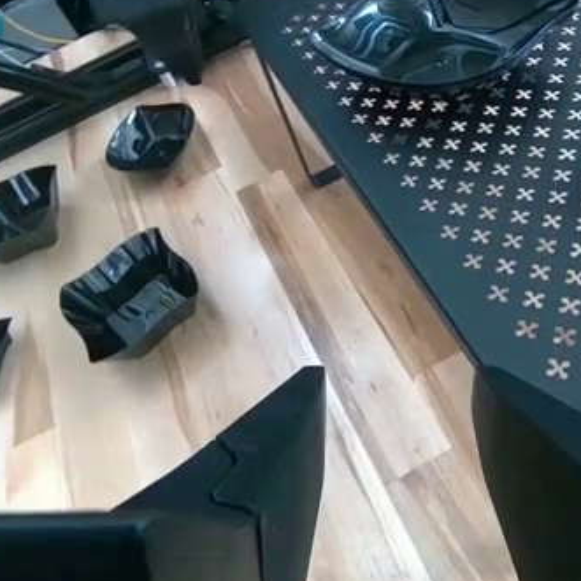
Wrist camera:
<question>does the gripper need to shift right to line up with the black dish located at (441, 28)</question>
<answer>Yes.</answer>
<question>From where this photo was taken, how far away is the black dish located at (441, 28)?</question>
<answer>0.248 meters.</answer>
<question>0.16 meters forward along the gripper axis — would that still leave it short of the glossy black mini plate located at (129, 299)?</question>
<answer>Yes.</answer>
